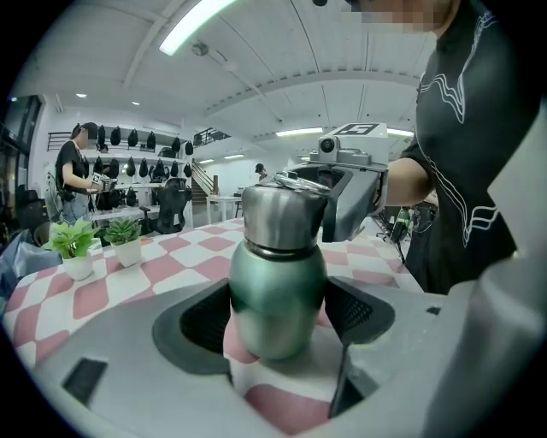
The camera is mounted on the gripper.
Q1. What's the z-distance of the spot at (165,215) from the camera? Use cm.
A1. approximately 136.6 cm

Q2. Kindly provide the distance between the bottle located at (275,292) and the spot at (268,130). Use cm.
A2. approximately 447.8 cm

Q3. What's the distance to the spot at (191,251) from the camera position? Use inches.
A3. approximately 9.7 in

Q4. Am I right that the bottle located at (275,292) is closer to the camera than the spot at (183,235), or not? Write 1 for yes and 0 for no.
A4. 1

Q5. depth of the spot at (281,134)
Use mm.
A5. approximately 3050 mm

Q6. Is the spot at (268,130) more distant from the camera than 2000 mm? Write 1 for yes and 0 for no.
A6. 1

